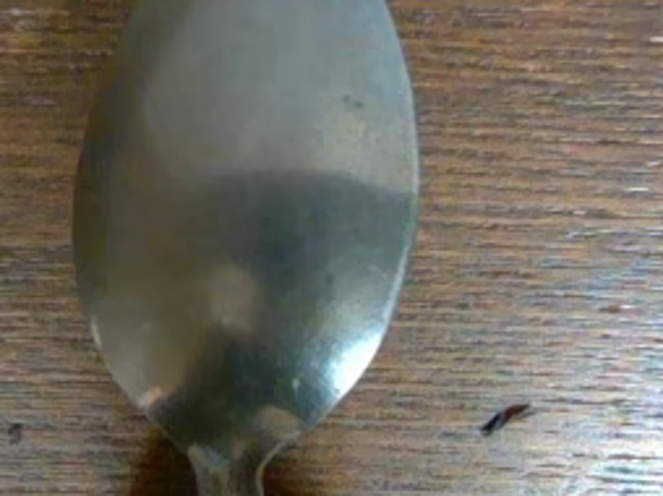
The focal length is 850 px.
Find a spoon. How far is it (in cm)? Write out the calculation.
Location: (246, 181)
Edge pixels: (81, 299), (369, 361)
Size in the image = √((369 - 81)² + (361 - 299)²) = 295 px
Physical size ≈ 2.7 cm
Depth = focal length × physical size / size in the image = 850 × 2.7 / 295 = 7.8 cm
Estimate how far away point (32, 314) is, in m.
0.08
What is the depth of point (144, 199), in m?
0.07
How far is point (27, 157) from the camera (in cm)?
7.9
